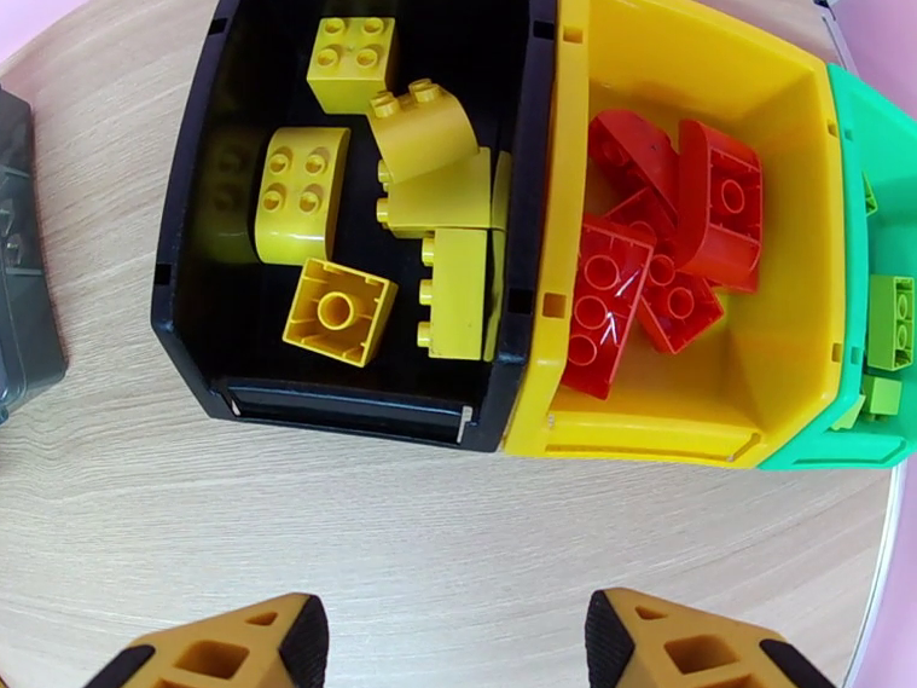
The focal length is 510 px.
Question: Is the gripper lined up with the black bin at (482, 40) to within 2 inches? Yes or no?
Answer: no

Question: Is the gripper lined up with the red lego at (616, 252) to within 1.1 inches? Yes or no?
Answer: no

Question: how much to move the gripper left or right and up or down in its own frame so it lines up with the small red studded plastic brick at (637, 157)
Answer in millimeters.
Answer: 73 millimeters to the right, then 76 millimeters up

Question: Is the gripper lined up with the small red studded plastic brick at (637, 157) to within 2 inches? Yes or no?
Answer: no

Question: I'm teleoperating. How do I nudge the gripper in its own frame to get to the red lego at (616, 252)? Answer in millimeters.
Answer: 58 millimeters to the right, then 43 millimeters up, then 113 millimeters forward

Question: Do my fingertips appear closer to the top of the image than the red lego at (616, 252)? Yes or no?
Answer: no

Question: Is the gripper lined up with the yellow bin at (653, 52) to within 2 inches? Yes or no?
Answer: no

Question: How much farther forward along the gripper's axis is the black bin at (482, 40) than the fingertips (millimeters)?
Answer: 163 millimeters

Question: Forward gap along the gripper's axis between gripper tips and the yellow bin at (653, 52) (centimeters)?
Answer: 14.5 centimeters

